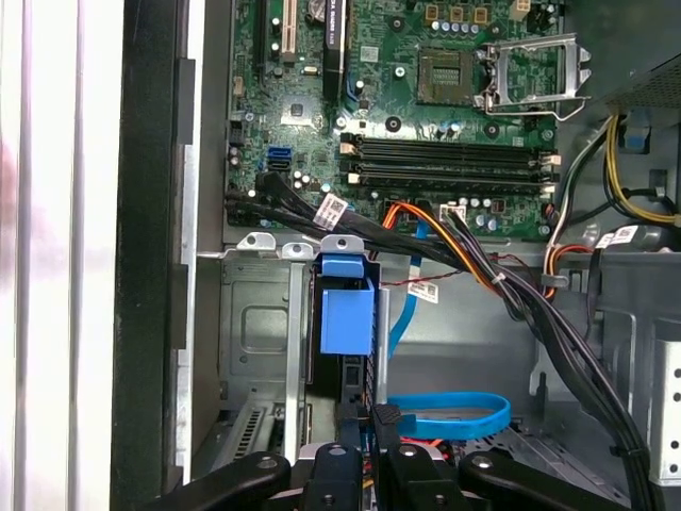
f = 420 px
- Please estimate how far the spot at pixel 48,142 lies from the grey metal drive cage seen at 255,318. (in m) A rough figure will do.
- The distance is about 0.21 m.
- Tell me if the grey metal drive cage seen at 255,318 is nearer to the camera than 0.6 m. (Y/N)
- Y
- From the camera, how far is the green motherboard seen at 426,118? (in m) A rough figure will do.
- I'd say 0.31 m.
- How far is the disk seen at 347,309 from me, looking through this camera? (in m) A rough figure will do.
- About 0.17 m from the camera.
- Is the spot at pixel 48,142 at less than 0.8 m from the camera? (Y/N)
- Y
